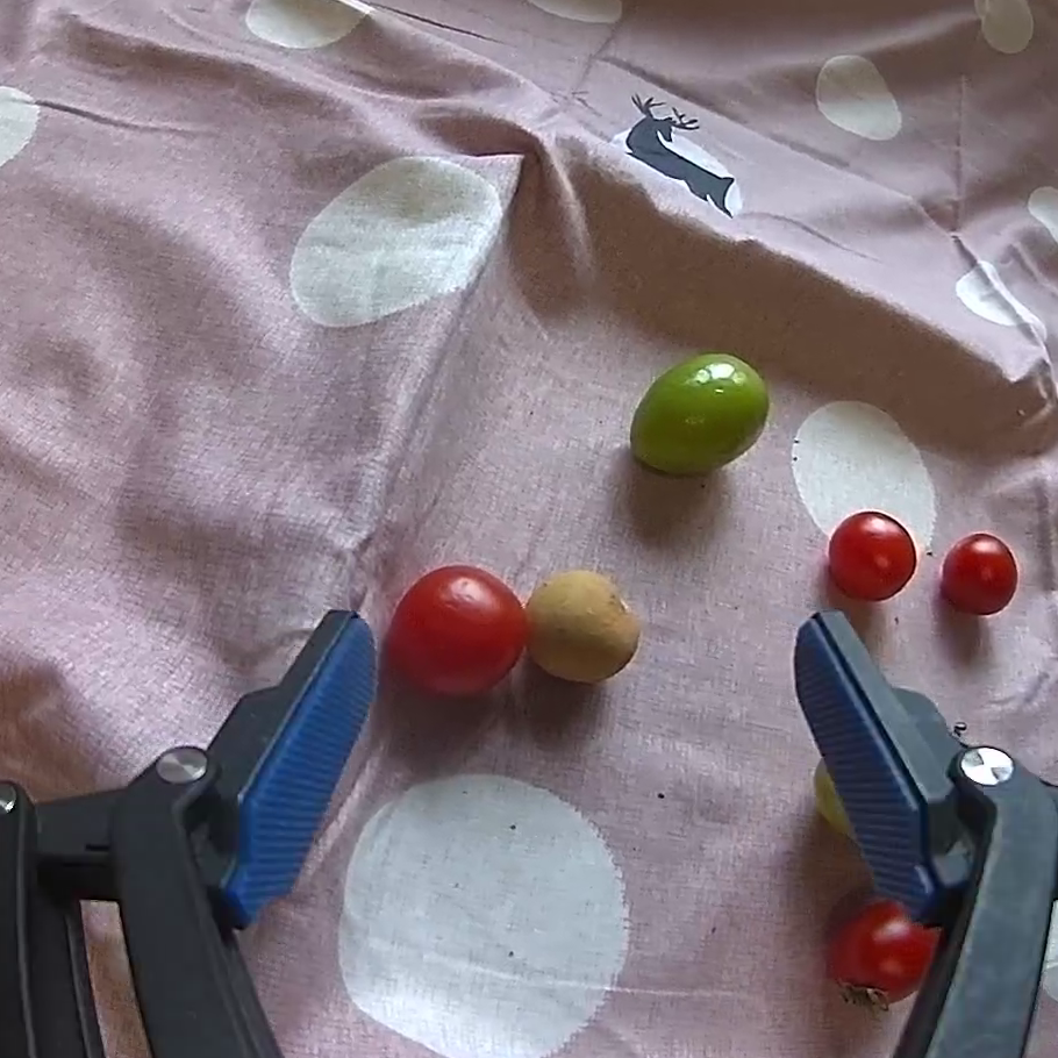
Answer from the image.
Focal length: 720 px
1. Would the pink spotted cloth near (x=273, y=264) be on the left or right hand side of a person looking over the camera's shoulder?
left
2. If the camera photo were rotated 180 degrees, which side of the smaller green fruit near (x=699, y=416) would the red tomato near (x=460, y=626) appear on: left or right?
right
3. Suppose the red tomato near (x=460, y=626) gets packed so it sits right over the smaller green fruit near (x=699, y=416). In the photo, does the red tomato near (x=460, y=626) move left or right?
right
